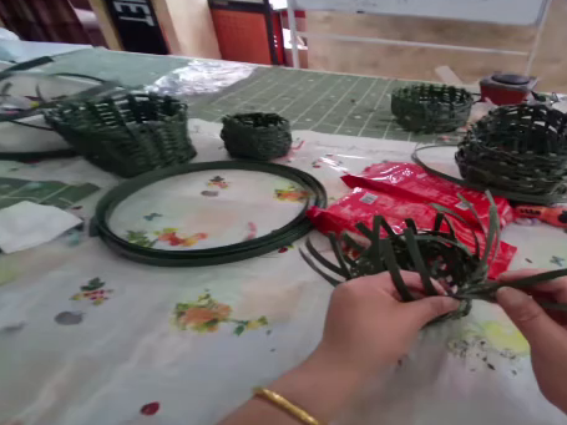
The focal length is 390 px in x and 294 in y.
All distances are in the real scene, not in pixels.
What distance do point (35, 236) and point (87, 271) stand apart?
94 mm

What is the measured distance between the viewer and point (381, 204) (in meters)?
0.465

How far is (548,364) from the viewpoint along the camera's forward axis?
0.202 meters

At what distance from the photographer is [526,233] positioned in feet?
1.449

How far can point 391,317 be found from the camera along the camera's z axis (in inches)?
9.83

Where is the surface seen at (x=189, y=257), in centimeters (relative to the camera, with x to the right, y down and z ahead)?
(-9.4, 6.6, 48.1)

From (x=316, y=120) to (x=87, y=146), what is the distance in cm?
40.9

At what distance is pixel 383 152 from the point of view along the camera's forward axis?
0.680 m

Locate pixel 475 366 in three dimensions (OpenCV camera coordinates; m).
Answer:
(0.159, 0.174, 0.298)

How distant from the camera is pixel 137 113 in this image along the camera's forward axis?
0.710 metres

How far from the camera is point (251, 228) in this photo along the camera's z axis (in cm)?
51.1

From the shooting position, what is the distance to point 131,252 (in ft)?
1.634

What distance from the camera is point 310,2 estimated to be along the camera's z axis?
1928mm

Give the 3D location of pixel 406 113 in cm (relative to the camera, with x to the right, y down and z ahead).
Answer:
(23.6, -25.4, 72.2)

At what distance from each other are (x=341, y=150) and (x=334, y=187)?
139 mm
